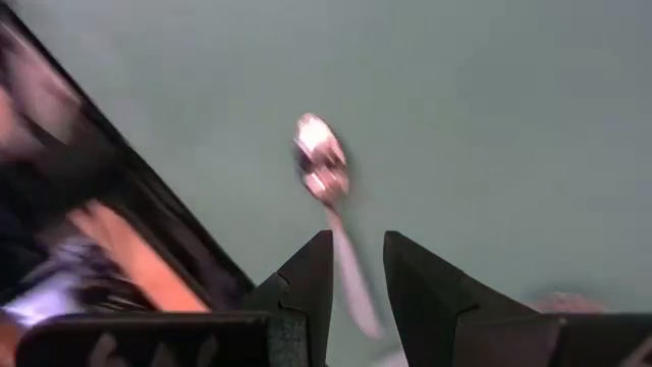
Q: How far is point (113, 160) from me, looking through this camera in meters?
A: about 0.217 m
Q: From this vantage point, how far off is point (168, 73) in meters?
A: about 0.208 m
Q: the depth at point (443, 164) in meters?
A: about 0.164 m
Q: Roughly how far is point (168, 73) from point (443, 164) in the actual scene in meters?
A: about 0.176 m
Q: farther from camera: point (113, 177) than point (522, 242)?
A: yes
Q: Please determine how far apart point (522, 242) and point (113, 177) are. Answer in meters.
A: about 0.249 m
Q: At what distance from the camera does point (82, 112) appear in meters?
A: about 0.238 m
